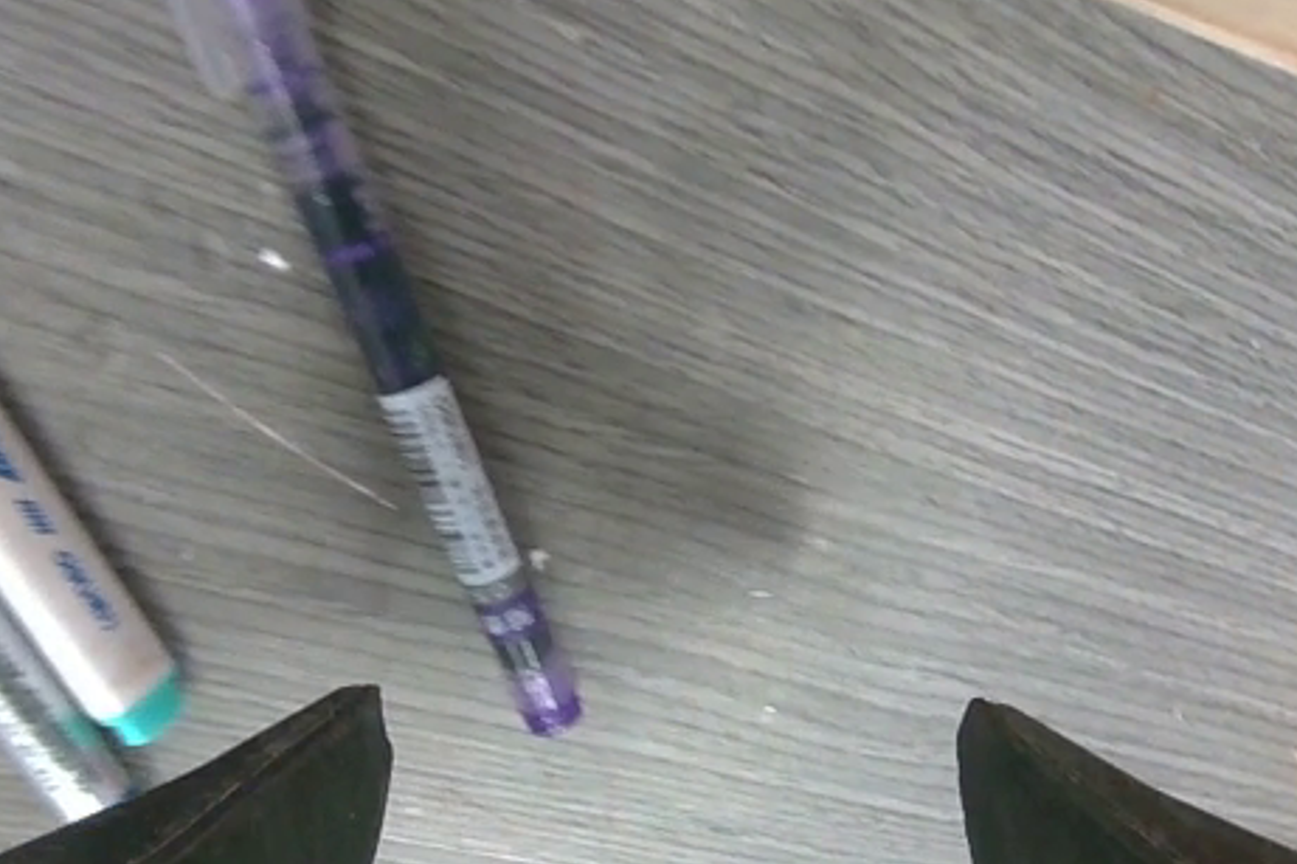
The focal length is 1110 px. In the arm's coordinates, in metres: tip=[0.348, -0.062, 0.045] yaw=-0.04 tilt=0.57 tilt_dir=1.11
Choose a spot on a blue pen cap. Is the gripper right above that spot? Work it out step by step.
Blue pen cap: at (144, 721)
Spot straight below the gripper: (625, 631)
Offset right in the picture ≈ -0.071 m
Offset up in the picture ≈ -0.003 m
Picture right, in the arm's axes = (cos(yaw), sin(yaw)) = (cos(-0.04), sin(-0.04)) = (0.999, -0.040)
Picture up, in the arm's axes = (-sin(yaw), cos(yaw)) = (0.040, 0.999)
Move = offset right × picture right + offset up × picture up = -0.071 × (0.999, -0.040) + (-0.003) × (0.040, 0.999) = (-0.071, 0.000) m
New position = tip + move = (0.348, -0.062) + (-0.071, 0.000) = (0.277, -0.062) m
Length of the move = √((-0.071)² + 0.000²) = 0.071 m
Lined up (within 0.02 m)? 0.071 ≥ 0.02, so no
